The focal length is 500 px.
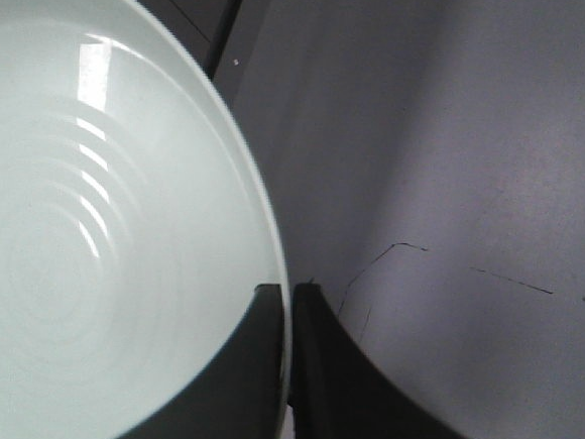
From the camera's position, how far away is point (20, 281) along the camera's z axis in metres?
0.15

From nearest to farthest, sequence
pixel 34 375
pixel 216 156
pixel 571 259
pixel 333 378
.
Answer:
pixel 333 378 < pixel 216 156 < pixel 34 375 < pixel 571 259

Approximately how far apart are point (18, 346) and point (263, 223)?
8.6 centimetres

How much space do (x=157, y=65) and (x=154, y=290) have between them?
0.205ft

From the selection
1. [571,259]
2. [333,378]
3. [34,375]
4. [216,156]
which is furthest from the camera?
[571,259]

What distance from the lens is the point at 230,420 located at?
0.07 meters

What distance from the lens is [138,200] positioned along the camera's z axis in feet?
0.46

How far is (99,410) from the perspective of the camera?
15.2 centimetres

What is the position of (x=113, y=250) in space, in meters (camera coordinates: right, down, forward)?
(-0.051, 0.009, 0.144)

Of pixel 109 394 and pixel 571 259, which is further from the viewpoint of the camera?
pixel 571 259

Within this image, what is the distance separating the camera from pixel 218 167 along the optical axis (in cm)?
13.3

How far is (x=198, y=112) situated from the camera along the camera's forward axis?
133 millimetres

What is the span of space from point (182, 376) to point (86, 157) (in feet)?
0.22

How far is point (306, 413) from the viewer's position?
8.0 cm

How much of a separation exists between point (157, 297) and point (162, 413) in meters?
0.08

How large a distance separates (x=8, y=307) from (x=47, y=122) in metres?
0.06

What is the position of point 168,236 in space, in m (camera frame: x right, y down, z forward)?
(-0.035, 0.005, 0.139)

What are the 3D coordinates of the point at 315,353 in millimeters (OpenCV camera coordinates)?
(4, 23, 87)

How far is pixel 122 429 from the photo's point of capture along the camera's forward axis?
0.15 m

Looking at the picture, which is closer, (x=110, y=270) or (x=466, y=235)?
(x=110, y=270)

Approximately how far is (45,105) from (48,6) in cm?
2.7

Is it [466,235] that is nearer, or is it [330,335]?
[330,335]

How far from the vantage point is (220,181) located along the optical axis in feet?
0.44
